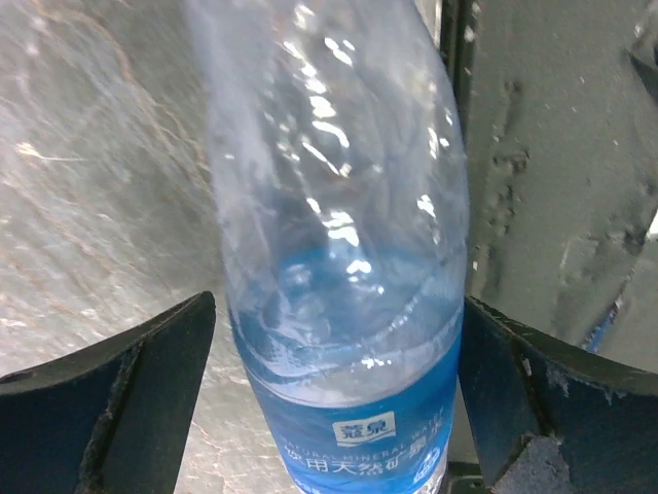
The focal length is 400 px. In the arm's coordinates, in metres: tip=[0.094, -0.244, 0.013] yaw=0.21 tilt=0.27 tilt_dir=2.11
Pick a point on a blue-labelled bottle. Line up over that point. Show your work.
Blue-labelled bottle: pixel (336, 149)
Where the gripper would land: (331, 290)
Gap right in the image ≈ 0.004 m
Gap up in the image ≈ 0.063 m
Image right, in the arm's axes = (cos(yaw), sin(yaw)) = (cos(0.21), sin(0.21)) = (0.978, 0.208)
Image up, in the arm's axes = (-sin(yaw), cos(yaw)) = (-0.208, 0.978)
Move = gap right × image right + gap up × image up = 0.004 × (0.978, 0.208) + 0.063 × (-0.208, 0.978) = (-0.009, 0.062) m
Target = tip + move = (0.094, -0.244) + (-0.009, 0.062) = (0.085, -0.182) m
Length of the move = √((-0.009)² + 0.062²) = 0.063 m
Lined up to begin with (within 0.02 m)? 0.063 ≥ 0.02, so no
